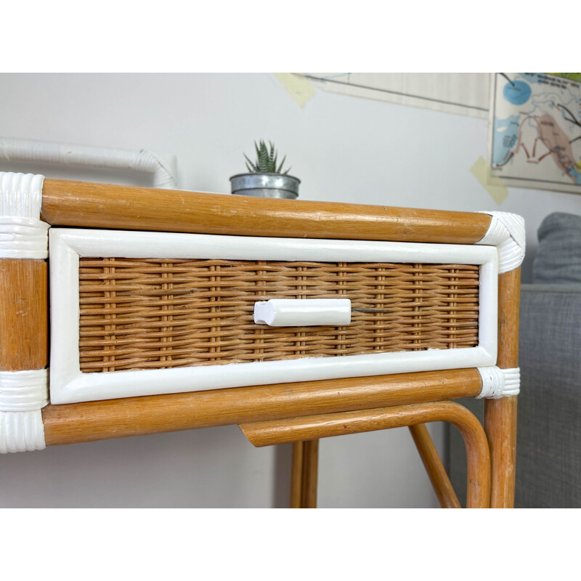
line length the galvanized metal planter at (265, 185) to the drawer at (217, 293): 8.0 inches
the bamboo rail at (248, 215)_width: 1.2 inches
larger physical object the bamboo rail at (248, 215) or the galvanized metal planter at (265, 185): the bamboo rail
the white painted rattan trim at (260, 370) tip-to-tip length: 15.3 inches
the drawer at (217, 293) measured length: 15.5 inches
